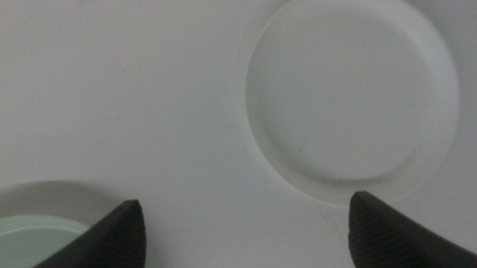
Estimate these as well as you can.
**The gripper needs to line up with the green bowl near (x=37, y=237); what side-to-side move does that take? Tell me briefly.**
About 154 mm to the left.

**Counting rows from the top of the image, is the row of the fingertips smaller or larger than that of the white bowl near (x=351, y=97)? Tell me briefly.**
The row number is larger for the fingertips.

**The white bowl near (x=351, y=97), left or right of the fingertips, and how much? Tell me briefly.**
Best guess: 94 mm to the right.

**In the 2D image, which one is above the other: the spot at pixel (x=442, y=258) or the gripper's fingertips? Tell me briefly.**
The gripper's fingertips appear above the spot at pixel (x=442, y=258) in the 2D image.

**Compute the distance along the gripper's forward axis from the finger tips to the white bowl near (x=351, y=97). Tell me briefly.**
Around 185 mm forward.

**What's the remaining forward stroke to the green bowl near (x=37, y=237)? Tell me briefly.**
Around 110 mm forward.

